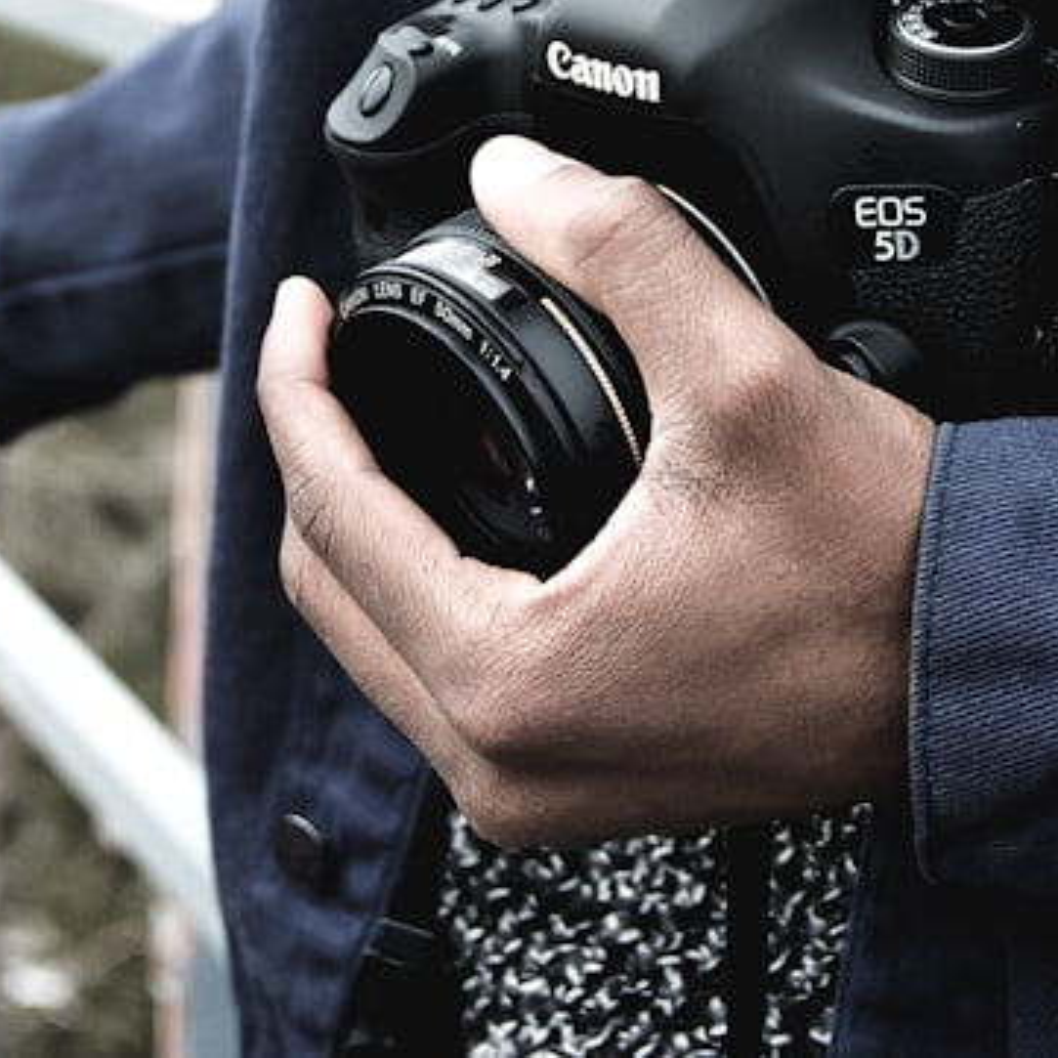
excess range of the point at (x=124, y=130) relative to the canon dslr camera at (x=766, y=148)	10.8 inches
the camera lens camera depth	28.5 inches
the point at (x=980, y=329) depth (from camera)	28.8 inches
